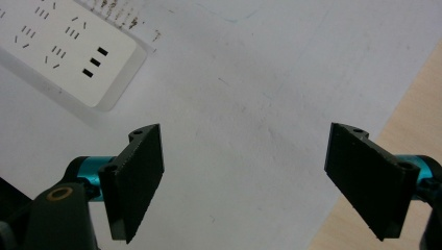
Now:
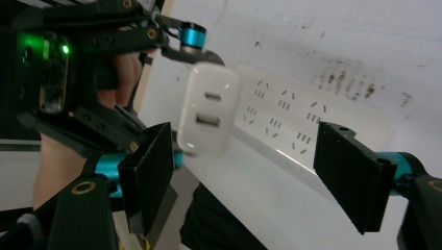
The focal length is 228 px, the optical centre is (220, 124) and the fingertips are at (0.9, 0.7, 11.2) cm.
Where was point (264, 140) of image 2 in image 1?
[10, 49]
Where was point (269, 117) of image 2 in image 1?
[21, 23]
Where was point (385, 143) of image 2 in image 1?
[134, 71]
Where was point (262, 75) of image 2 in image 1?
out of view
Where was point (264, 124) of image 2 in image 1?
[13, 31]
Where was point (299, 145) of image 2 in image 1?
[53, 59]
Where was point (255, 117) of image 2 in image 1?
[3, 20]
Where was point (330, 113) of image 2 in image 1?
[89, 30]
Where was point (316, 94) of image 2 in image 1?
[83, 11]
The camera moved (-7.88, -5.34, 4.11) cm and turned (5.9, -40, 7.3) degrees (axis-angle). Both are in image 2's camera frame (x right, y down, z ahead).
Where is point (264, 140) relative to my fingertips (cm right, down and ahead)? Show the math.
Same point in image 1: (10, 49)
Lens distortion: small
Without the rotation = (10, 49) rotated by (-5.9, 40, -7.3) degrees = (207, 102)
Shift in x = 207 - 264 = -57 px
Pixels from centre = 207 - 220 = -13 px
Depth = (focal length · move right - pixels from centre · move ahead) / shift = (228 · (-7.88) - (-13) · 4.11) / (-57) = (-1796.64 - (-53.43)) / (-57) = -1743.21 / (-57) = 30.6 cm
Right of the camera = (x - centre x) · depth / focal length = (264 - 220) · 30.6 / 228 = 5.9 cm
Down from the camera = (y - centre y) · depth / focal length = (140 - 124) · 30.6 / 228 = 2.1 cm
From the fingertips = (right, down, depth) - fingertips = (5.9, 2.1, 30.6) - (0.9, 0.7, 11.2) = (5.0, 1.4, 19.4) cm
Between the fingers? no
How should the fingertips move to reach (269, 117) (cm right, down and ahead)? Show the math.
Same point in image 1: (21, 23)
Lens distortion: small
Without the rotation = (21, 23) rotated by (-5.9, 40, -7.3) degrees = (211, 82)
Shift in x = 211 - 269 = -58 px
Pixels from centre = 211 - 220 = -9 px
Depth = (focal length · move right - pixels from centre · move ahead) / shift = (228 · (-7.88) - (-9) · 4.11) / (-58) = (-1796.64 - (-36.99)) / (-58) = -1759.65 / (-58) = 30.3 cm
Right of the camera = (x - centre x) · depth / focal length = (269 - 220) · 30.3 / 228 = 6.5 cm
Down from the camera = (y - centre y) · depth / focal length = (117 - 124) · 30.3 / 228 = -0.9 cm
From the fingertips = (right, down, depth) - fingertips = (6.5, -0.9, 30.3) - (0.9, 0.7, 11.2) = (5.6, -1.6, 19.1) cm
Between the fingers? no
